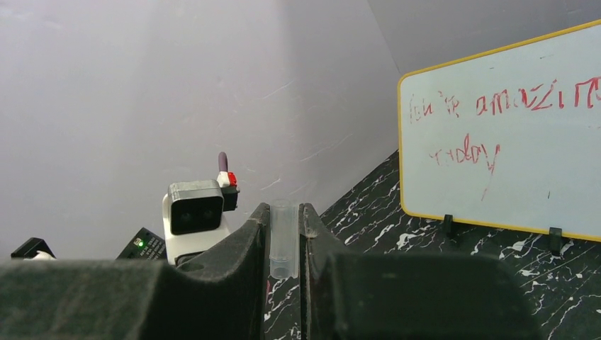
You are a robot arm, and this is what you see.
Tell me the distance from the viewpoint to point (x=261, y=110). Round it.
Approximately 0.73 meters.
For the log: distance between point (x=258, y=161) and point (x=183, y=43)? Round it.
Approximately 0.30 meters.
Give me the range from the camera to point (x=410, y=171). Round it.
Approximately 0.60 meters.
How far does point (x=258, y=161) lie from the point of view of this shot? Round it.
Approximately 0.76 meters.
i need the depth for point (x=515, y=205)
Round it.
Approximately 0.46 meters.
